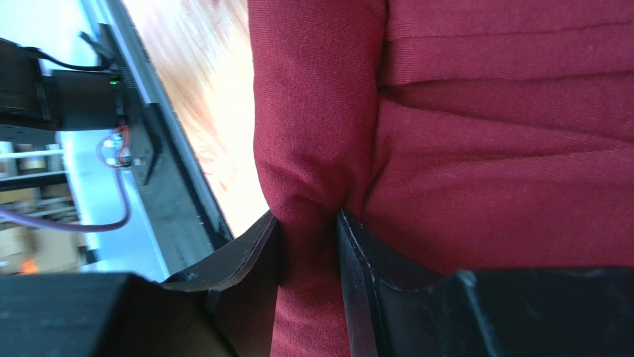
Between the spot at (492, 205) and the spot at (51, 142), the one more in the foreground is the spot at (492, 205).
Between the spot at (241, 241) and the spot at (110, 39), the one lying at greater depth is the spot at (110, 39).
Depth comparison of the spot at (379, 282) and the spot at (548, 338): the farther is the spot at (379, 282).
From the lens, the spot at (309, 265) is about 0.129 meters away.
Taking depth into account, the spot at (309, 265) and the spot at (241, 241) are 0.039 meters apart.
